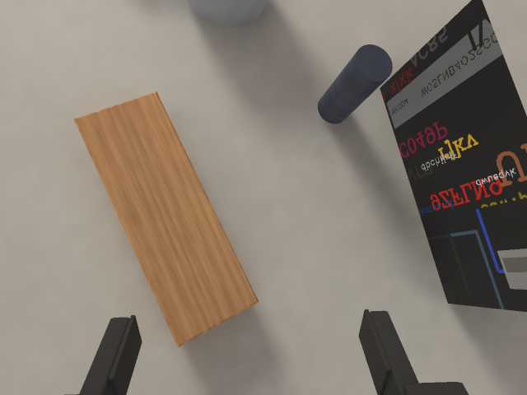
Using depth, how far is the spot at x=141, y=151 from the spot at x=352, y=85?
11.7cm

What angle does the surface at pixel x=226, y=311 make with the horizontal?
1°

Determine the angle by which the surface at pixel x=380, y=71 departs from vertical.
90°

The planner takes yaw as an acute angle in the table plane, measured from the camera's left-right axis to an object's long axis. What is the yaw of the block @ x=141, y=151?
63°

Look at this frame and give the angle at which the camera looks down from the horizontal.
72°

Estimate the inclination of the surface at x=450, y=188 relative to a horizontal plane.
90°

